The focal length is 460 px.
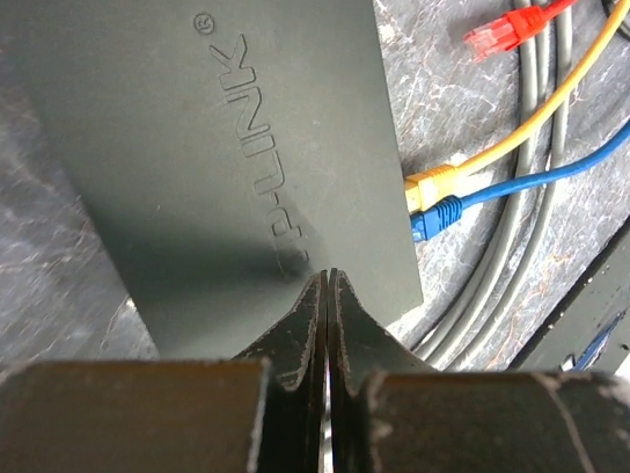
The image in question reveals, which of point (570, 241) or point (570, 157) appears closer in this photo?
point (570, 157)

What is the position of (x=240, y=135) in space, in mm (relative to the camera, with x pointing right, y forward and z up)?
(-21, 125, 28)

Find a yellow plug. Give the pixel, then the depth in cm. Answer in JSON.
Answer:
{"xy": [424, 189], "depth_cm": 18.3}

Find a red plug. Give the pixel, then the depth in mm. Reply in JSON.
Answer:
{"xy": [500, 33], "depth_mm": 179}

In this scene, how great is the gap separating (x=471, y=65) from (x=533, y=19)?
1.23 inches

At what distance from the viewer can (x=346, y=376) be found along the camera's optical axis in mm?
72

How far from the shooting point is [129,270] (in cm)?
12.6

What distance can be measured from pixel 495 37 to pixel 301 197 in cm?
10.7

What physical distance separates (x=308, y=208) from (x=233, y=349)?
52 millimetres

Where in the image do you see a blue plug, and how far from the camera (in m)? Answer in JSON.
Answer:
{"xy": [436, 220], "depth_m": 0.190}

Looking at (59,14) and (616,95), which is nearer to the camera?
(59,14)

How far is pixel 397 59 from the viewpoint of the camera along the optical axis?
178 mm

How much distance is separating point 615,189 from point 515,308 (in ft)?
0.351

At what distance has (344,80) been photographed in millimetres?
136

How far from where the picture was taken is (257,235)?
13.8 cm

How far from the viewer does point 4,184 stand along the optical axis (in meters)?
0.129

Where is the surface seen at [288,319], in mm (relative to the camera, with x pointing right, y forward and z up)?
(-6, 105, -19)

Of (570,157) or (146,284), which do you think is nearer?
(146,284)

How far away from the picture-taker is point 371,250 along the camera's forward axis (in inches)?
6.27

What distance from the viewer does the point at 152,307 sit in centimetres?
13.2
